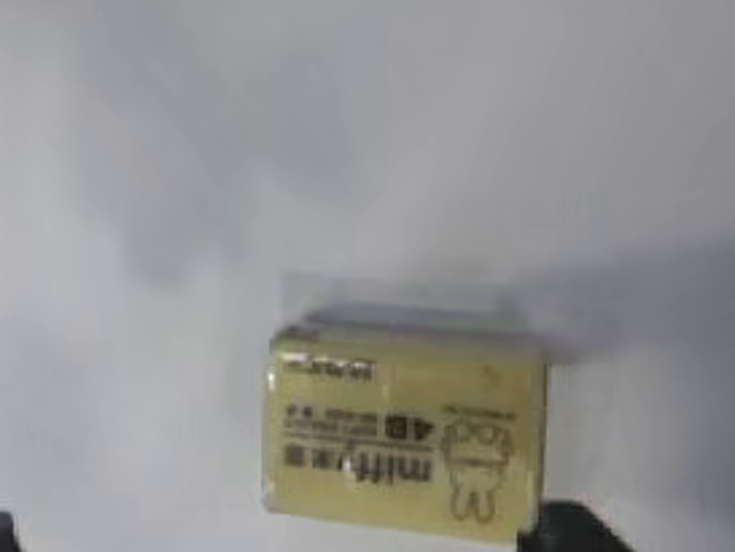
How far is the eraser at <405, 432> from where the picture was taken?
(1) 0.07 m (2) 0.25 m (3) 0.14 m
3
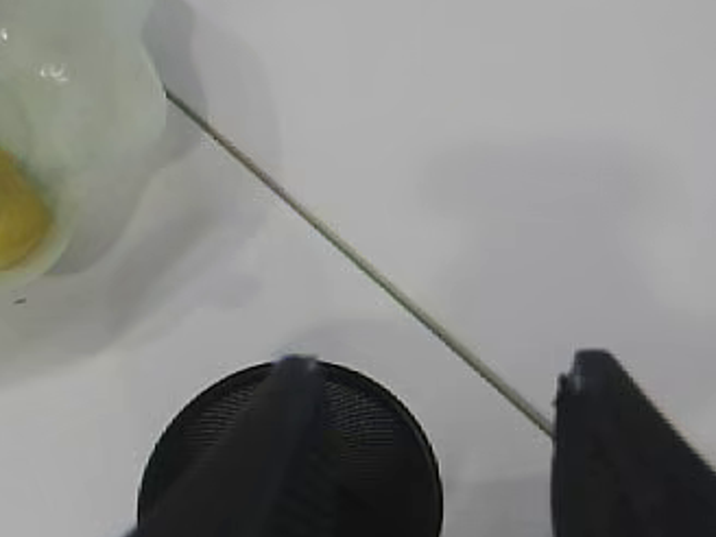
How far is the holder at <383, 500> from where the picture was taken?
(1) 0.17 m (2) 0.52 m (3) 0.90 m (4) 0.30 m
4
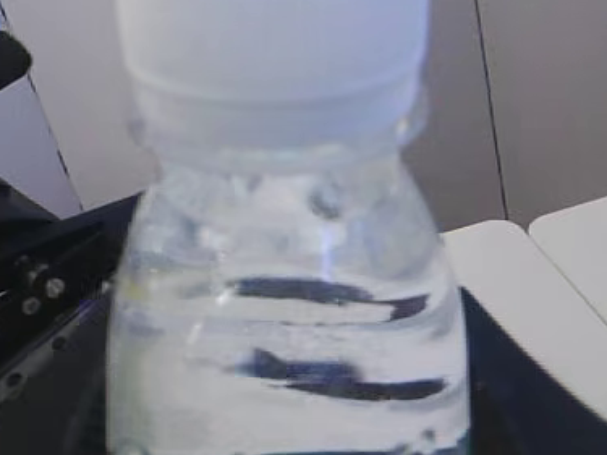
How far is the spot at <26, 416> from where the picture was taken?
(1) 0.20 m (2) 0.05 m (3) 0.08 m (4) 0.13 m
3
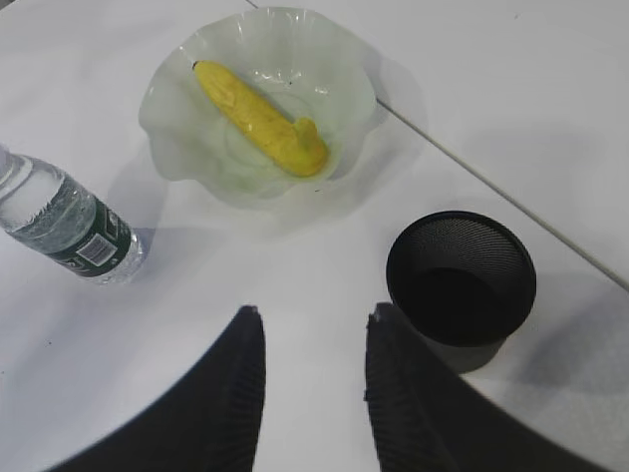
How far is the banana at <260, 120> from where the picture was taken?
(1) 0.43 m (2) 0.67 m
1
